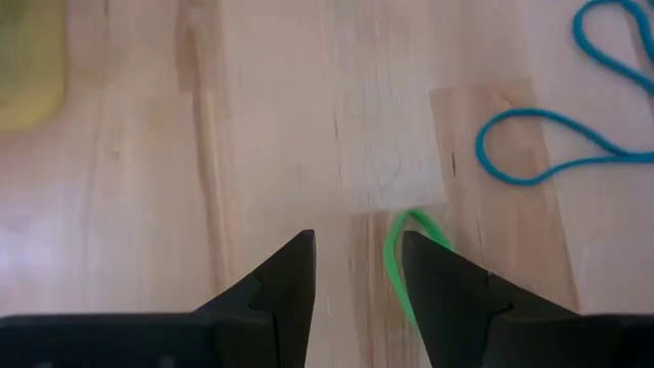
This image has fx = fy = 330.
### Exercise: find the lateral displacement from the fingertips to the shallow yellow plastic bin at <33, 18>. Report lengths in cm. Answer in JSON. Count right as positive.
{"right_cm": -15}

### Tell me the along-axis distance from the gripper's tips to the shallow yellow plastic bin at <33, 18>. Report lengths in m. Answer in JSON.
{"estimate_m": 0.07}

